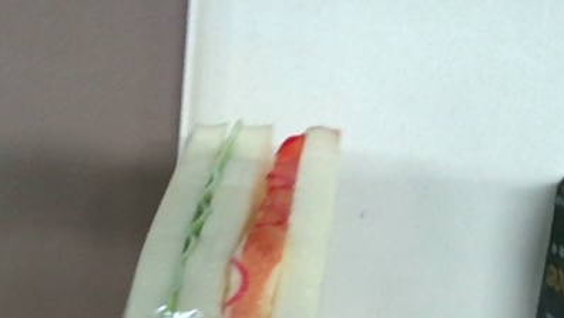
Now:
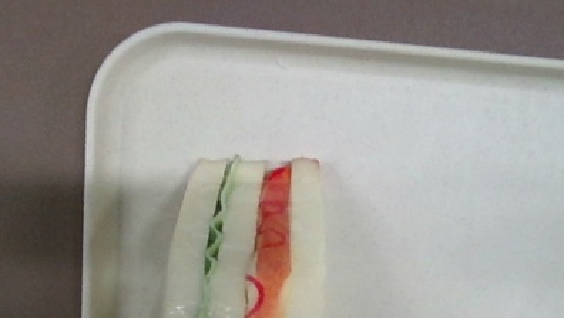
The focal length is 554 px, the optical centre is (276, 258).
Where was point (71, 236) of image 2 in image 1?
[172, 64]
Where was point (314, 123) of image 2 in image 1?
out of view
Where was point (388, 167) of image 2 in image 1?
[468, 3]
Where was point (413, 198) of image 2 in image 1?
[491, 35]
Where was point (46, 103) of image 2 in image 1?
out of view
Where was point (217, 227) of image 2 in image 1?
moved
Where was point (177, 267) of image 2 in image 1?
moved
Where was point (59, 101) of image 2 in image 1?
out of view
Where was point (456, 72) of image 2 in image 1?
out of view
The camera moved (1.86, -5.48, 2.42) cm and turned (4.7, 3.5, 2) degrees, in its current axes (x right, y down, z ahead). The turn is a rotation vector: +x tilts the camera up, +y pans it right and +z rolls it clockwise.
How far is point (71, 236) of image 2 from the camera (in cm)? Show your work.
In image 1: (172, 64)
Lens distortion: small
With the camera's turn undone = (172, 64) rotated by (-4.7, -3.5, -2) degrees = (134, 116)
Parallax in y = 116 - 236 = -120 px
Pixels from centre = 116 - 258 = -142 px
Depth = (focal length * move down - pixels from centre * move ahead) / parallax = (554 * (-5.48) - (-142) * 2.42) / (-120) = (-3035.92 - (-343.64)) / (-120) = -2692.28 / (-120) = 22.4 cm
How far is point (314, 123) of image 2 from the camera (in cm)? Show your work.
In image 1: out of view, so can't triangulate
Depth: about 21.8 cm
